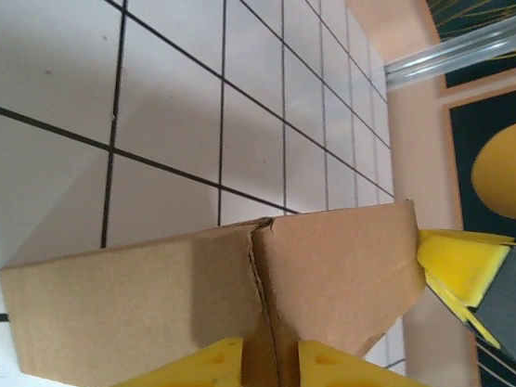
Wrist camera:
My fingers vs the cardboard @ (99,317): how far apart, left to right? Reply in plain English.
5.7 centimetres left, roughly.

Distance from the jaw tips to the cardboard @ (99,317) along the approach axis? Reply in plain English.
Looks like 3.0 centimetres.

